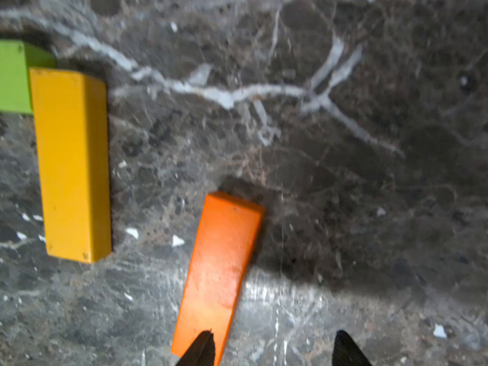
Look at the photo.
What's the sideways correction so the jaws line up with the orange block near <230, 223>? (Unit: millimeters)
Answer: 21 millimeters to the left
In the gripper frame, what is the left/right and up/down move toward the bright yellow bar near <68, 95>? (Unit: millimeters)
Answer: 99 millimeters to the left, 84 millimeters up
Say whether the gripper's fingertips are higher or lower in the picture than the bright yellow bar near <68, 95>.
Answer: lower
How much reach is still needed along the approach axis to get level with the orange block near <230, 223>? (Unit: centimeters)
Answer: 3.4 centimeters
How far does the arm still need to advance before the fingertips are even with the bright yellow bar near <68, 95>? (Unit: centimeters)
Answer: 5.8 centimeters
